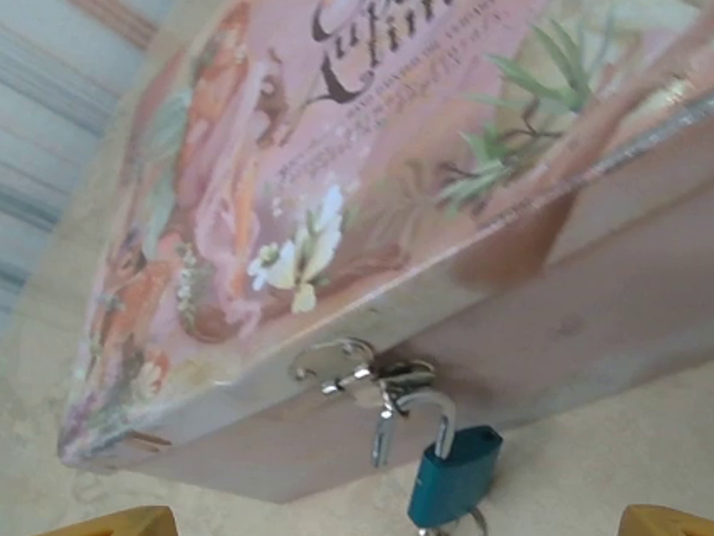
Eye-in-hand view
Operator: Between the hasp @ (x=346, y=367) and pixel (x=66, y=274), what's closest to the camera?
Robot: The hasp @ (x=346, y=367).
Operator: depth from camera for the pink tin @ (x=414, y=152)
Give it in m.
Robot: 0.139m.
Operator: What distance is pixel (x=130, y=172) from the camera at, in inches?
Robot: 10.8in.
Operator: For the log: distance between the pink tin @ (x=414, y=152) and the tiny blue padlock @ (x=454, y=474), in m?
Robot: 0.087m.
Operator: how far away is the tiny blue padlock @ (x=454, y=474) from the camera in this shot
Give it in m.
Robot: 0.172m.
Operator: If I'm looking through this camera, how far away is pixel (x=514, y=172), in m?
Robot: 0.115m.
